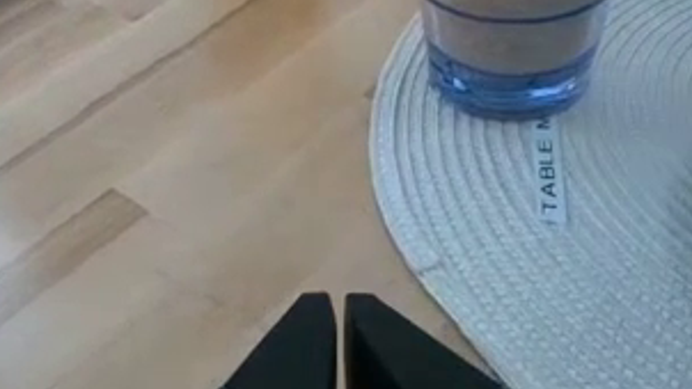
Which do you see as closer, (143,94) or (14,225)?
(14,225)

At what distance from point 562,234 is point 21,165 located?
0.202 m

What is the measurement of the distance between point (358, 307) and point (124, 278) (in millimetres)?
157

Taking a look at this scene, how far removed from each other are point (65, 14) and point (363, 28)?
0.156m

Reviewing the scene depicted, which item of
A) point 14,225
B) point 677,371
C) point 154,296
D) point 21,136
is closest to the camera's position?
point 677,371

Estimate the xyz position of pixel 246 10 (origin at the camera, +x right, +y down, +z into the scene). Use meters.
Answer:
(-0.049, -0.090, 0.358)

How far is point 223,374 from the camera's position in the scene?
209 mm

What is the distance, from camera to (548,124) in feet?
0.910

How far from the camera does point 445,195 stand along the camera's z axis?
0.834 ft

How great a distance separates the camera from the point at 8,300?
0.233 m

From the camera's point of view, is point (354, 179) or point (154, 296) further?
point (354, 179)

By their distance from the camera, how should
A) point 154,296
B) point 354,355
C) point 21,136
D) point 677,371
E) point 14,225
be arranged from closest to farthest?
point 354,355
point 677,371
point 154,296
point 14,225
point 21,136

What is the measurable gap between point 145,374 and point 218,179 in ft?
0.273

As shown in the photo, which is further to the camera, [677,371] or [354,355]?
[677,371]

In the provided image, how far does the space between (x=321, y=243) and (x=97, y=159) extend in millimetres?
102

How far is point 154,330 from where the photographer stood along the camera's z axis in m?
0.222

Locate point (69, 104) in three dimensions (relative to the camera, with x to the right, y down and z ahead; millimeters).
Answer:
(-120, -39, 312)

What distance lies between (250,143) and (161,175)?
36 mm

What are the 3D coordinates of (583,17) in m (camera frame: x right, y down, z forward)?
(0.077, -0.058, 0.252)

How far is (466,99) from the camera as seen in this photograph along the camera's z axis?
0.281 meters

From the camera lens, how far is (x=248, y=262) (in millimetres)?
239

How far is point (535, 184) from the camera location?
0.256 meters

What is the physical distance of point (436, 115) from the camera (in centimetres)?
28.5
